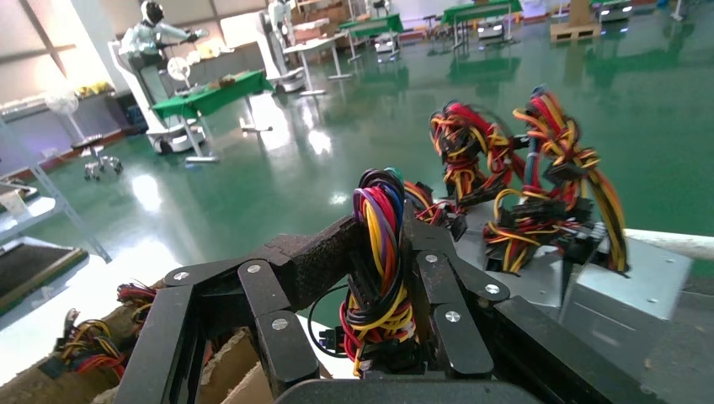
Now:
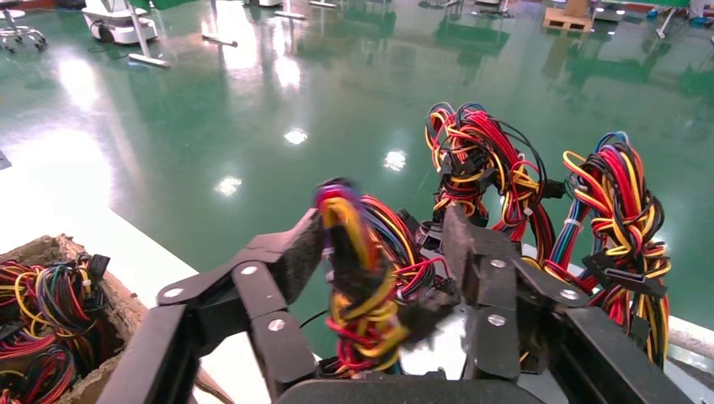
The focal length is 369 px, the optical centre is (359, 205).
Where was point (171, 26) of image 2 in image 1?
[215, 128]
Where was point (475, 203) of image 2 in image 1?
[474, 170]
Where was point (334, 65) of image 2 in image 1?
[360, 125]
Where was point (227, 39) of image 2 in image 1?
[263, 126]
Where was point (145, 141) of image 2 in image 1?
[209, 227]
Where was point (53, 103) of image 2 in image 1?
[132, 213]
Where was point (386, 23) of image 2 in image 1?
[401, 78]
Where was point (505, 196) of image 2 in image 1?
[488, 155]
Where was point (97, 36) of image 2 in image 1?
[159, 150]
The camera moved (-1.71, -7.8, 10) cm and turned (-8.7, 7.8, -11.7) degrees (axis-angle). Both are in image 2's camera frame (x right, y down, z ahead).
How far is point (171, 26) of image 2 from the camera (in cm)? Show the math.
Same point in image 1: (215, 128)
Lens distortion: small
With the camera's turn undone = (215, 128) rotated by (8.7, -7.8, 11.7) degrees = (172, 23)
Disparity in y = 23 - 26 = -3 px, too small to triangulate
Depth by eye: about 425.8 cm
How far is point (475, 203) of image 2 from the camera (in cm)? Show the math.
Same point in image 1: (474, 170)
Lens distortion: small
With the camera's turn undone = (474, 170) rotated by (8.7, -7.8, 11.7) degrees = (433, 134)
Disparity in y = 134 - 203 = -69 px
Pixels from centre = 134 - 205 = -71 px
Depth = (focal length * move down - pixels from centre * move ahead) / disparity = (369 * (-7.8) - (-71) * 10) / (-69) = (-2878.2 - (-710)) / (-69) = -2168.2 / (-69) = 31.4 cm
